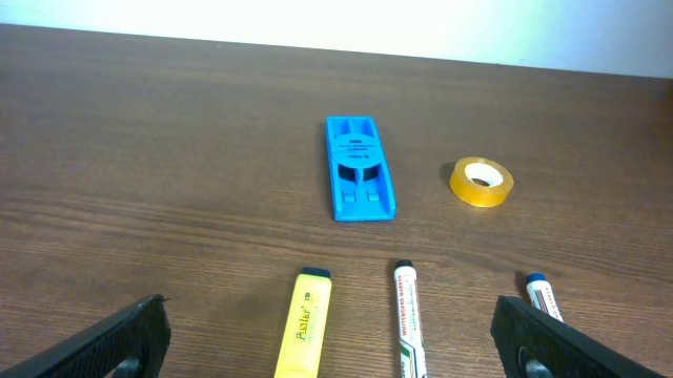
Query: Of the two, the point at [630, 236] and the point at [621, 189], which is closest to the camera? Return JSON.
Result: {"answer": "point at [630, 236]"}
Query: Of the two, the point at [138, 309] and the point at [448, 357], which is closest to the camera? Return JSON.
Result: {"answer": "point at [138, 309]"}
Query: Of the two, the point at [477, 305] and the point at [104, 142], which is closest to the camera? Return JSON.
Result: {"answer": "point at [477, 305]"}
Query: I want to know how far the point at [630, 236] is from the point at [477, 305]. In centimetres, please. Roughly is fine. Return JSON.
Result: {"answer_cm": 18}
Query: please estimate depth for the point at [628, 321]
In centimetres, please. Roughly is fine. Return JSON.
Result: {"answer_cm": 25}
Query: How far apart, point to point, are the point at [628, 321] and the point at [104, 142]? In centimetres, please. Roughly is fine. Return JSON.
Result: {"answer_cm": 51}
